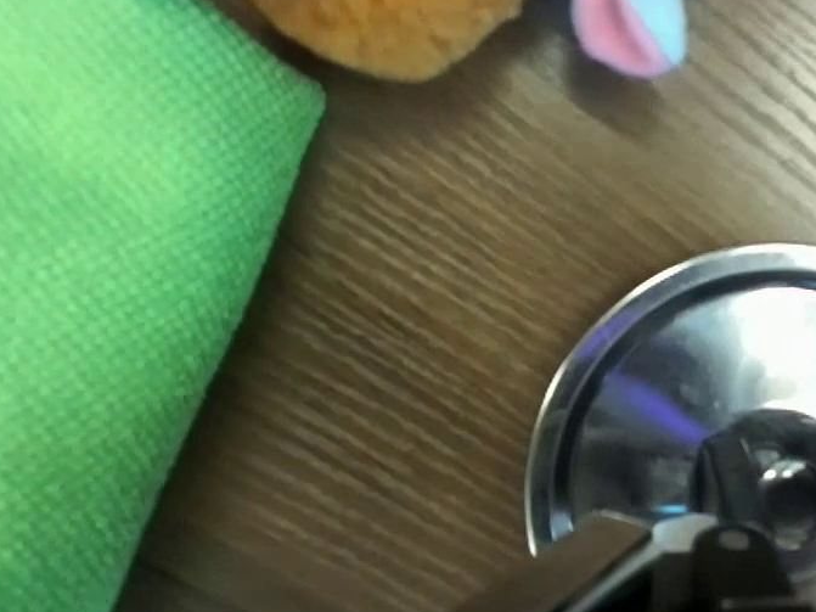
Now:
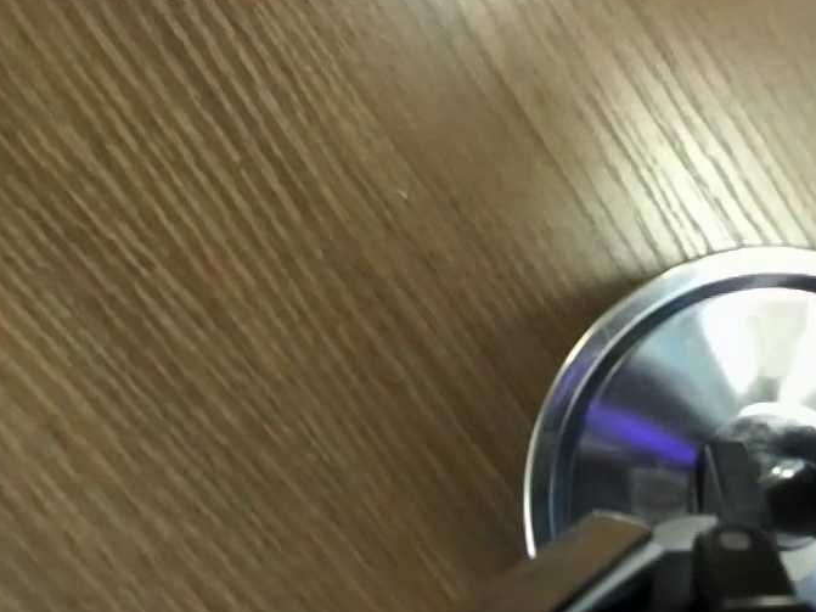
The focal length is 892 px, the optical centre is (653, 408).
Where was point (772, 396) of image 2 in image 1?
moved
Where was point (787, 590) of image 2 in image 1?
on the gripper
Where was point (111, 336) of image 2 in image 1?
out of view
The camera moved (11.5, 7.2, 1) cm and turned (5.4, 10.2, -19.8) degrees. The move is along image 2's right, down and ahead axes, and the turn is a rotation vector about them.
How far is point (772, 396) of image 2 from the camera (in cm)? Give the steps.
In image 1: it moved, so can't triangulate
Depth by eye ~ 18.3 cm
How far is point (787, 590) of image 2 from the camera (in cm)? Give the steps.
In image 1: it moves with the camera, so can't triangulate
Depth by eye ~ 11.5 cm
